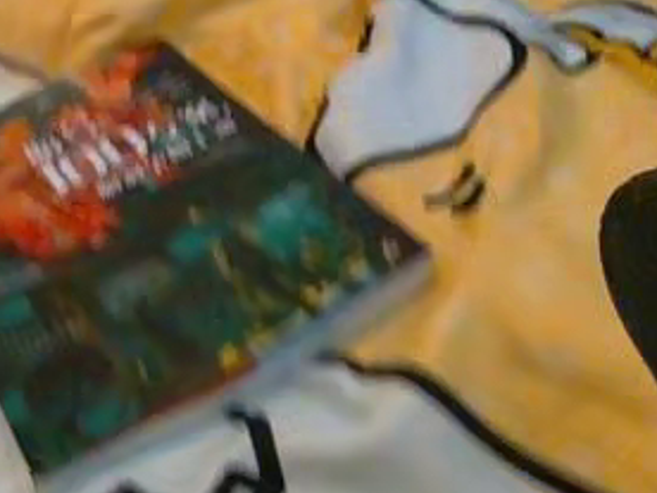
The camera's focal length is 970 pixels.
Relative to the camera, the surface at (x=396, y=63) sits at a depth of 393 millimeters.
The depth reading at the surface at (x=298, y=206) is 343 millimeters.
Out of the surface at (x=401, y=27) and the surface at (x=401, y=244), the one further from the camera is the surface at (x=401, y=27).
